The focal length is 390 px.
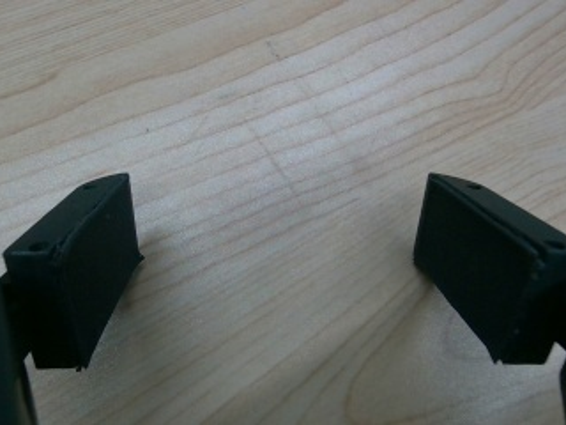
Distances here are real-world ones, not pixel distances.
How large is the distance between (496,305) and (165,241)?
7.6 cm

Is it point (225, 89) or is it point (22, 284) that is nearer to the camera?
point (22, 284)

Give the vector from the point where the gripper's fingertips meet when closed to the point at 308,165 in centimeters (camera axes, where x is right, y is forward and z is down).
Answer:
(1.1, 0.6, -0.9)

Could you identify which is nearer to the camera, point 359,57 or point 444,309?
point 444,309

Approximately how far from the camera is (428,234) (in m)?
0.091

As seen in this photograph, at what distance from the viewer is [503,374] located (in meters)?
0.094

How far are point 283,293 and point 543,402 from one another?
2.53 inches

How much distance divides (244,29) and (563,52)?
0.112 metres

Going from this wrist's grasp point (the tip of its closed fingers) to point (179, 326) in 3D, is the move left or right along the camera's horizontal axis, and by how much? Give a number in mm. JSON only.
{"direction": "left", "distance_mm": 22}

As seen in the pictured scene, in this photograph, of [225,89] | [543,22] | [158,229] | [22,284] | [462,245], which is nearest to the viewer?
[22,284]

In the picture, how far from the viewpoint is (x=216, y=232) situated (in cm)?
10.3

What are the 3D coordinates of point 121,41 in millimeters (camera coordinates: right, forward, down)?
(-56, 130, -60)

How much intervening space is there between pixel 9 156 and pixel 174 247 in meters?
0.059

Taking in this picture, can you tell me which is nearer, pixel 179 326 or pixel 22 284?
pixel 22 284

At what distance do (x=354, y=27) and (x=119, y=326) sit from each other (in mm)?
125

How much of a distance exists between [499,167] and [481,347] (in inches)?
2.13

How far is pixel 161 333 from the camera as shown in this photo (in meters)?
0.091

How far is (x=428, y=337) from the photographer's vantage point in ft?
0.315

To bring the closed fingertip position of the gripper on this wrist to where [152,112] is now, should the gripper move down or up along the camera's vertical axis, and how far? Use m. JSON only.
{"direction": "up", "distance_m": 0.027}

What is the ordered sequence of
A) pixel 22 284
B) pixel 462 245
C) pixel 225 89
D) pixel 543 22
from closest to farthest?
pixel 22 284 → pixel 462 245 → pixel 225 89 → pixel 543 22

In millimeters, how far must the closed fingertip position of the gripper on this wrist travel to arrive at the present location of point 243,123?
27

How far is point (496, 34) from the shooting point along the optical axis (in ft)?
0.468

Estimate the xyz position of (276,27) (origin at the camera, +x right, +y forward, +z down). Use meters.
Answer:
(-0.002, 0.137, -0.066)

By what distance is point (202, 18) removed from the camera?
13.6cm

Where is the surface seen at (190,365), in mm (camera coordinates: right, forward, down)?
(-22, 89, 36)

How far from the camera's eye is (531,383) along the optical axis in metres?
0.094

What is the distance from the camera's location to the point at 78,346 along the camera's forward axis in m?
0.064
